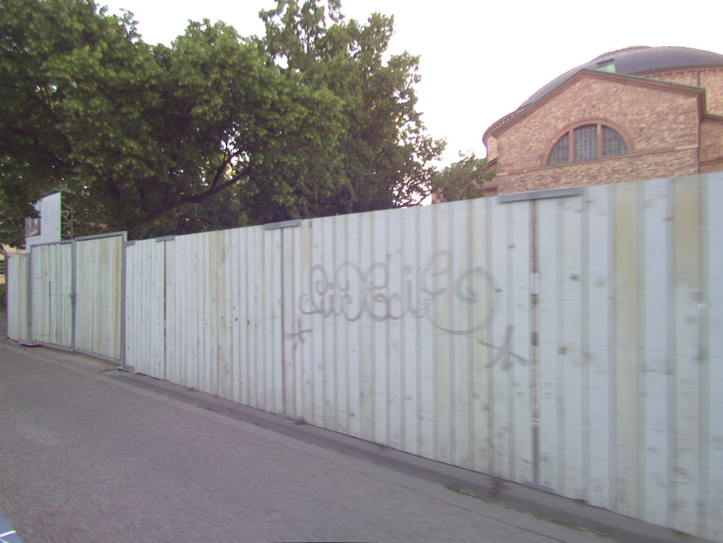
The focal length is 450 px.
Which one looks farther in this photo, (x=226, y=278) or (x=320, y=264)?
(x=226, y=278)

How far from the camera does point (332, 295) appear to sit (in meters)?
4.24

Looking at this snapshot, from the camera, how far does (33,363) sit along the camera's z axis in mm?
8004

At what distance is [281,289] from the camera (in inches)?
184

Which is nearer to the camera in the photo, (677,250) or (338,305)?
(677,250)

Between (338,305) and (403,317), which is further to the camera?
(338,305)

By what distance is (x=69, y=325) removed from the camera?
8500mm

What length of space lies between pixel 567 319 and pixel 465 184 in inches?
828

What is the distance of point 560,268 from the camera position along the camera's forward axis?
311 centimetres

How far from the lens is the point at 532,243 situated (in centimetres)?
321

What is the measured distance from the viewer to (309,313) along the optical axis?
441 centimetres

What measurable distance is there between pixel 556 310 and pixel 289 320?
99.1 inches

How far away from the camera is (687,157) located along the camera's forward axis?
3833 centimetres

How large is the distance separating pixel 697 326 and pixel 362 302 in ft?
7.57

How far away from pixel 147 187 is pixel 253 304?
10.7m

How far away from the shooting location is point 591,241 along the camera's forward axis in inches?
119

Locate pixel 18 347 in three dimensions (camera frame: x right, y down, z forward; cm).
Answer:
(-785, 170, 975)

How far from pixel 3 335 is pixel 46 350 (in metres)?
3.66

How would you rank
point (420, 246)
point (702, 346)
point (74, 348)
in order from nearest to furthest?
point (702, 346) < point (420, 246) < point (74, 348)

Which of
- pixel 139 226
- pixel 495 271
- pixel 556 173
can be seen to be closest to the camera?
pixel 495 271

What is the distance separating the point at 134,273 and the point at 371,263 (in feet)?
15.0

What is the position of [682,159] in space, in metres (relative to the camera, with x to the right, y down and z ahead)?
(25.78, -8.78, 38.53)

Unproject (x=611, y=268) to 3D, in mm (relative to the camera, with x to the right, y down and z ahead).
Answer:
(1545, -17, 2935)
